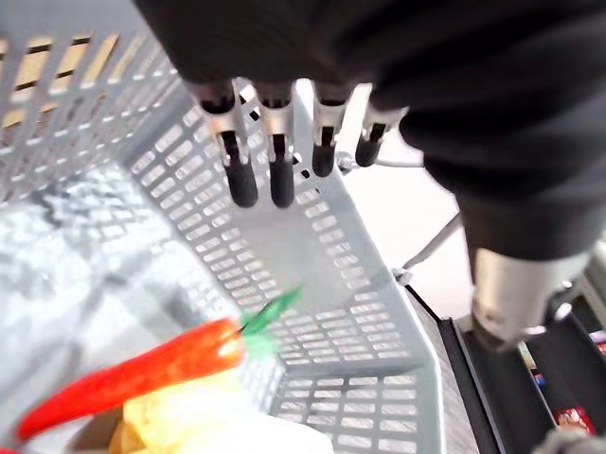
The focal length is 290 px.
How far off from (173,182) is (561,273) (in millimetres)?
275

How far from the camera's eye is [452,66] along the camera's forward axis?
0.186ft

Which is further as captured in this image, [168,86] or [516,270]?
[168,86]

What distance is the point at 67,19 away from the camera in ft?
0.342

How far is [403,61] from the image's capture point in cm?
6.0

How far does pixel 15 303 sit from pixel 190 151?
0.155 metres

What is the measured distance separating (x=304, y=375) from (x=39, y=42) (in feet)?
1.089

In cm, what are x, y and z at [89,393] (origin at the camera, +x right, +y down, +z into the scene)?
(-11.7, 8.4, 15.1)

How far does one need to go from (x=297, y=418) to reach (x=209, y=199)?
0.230m

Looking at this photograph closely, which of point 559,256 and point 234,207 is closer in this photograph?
point 559,256

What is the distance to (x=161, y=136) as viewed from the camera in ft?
0.801

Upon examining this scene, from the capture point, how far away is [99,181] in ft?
0.819

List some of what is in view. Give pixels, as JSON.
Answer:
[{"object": "green stem", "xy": [273, 311]}]

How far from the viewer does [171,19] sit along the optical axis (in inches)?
2.51

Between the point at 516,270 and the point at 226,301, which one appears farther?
the point at 226,301

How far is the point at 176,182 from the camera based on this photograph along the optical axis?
26.3 centimetres

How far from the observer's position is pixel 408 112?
78 millimetres

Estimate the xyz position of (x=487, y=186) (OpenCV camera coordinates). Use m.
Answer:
(0.044, -0.012, 0.072)
